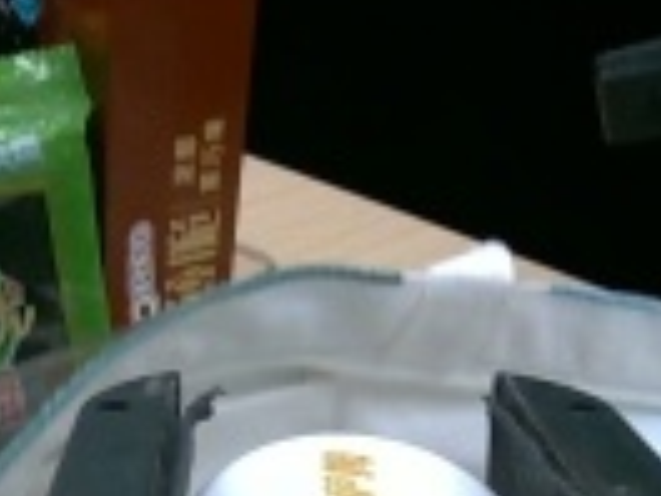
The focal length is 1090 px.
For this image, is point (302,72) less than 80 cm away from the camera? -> Nope.
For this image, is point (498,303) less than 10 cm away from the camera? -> Nope.
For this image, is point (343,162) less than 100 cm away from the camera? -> Nope.
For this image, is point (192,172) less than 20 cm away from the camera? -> Nope.
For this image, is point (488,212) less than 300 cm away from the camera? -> Yep.
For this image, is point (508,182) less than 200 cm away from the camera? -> Yep.
